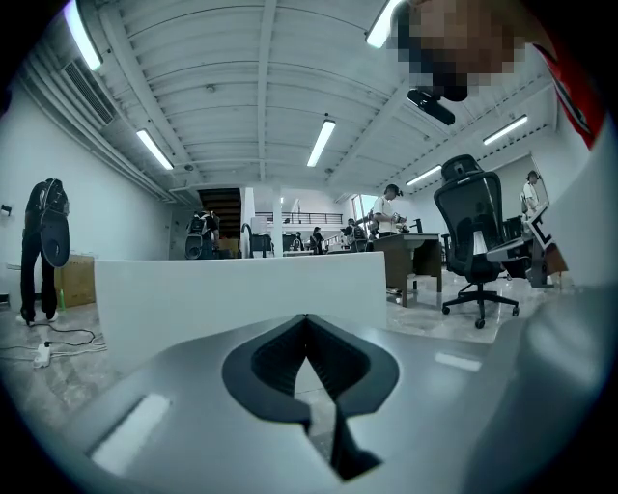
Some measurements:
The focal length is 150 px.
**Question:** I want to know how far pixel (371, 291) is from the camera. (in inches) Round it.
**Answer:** approx. 24 in

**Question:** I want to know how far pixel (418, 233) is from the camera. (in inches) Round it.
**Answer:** approx. 56 in

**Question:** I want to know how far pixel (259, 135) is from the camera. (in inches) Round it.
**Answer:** approx. 86 in

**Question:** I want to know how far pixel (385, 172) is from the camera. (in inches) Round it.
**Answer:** approx. 147 in

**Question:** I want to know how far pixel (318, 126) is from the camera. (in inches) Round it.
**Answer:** approx. 89 in

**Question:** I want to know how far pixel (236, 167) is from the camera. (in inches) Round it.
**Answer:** approx. 128 in

